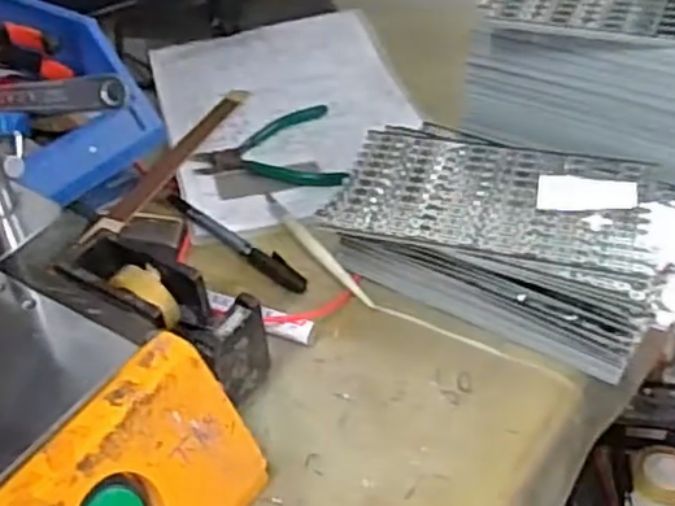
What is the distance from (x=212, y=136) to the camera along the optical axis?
0.69m

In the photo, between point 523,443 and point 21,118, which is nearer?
point 523,443

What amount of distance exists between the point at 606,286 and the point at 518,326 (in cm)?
6.2

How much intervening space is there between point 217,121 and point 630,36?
0.33 meters

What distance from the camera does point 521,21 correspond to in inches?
22.51

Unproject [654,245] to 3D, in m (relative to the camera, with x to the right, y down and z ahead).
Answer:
(0.187, -0.003, 0.511)

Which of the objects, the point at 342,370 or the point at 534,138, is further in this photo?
the point at 534,138

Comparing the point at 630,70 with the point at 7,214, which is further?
the point at 630,70

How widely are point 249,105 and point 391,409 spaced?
1.144 feet

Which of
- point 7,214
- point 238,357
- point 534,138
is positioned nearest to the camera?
point 238,357

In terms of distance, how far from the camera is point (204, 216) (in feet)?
1.99

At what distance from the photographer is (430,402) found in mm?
487

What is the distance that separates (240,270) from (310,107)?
21.1cm

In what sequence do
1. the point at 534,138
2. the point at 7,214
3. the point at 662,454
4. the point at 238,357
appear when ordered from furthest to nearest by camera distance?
1. the point at 662,454
2. the point at 534,138
3. the point at 7,214
4. the point at 238,357

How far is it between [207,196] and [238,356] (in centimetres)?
21.0

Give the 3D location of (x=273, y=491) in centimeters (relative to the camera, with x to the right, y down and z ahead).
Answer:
(-3.6, 13.0, 43.9)

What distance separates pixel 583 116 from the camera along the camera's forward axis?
23.31 inches

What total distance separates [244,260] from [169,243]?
0.06 meters

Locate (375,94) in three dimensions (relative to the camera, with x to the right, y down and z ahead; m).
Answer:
(0.031, -0.140, 0.737)

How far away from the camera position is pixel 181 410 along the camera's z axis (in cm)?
39.8

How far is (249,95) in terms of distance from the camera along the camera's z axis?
29.15 inches

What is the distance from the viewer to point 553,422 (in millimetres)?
476

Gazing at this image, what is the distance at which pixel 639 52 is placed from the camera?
21.78 inches
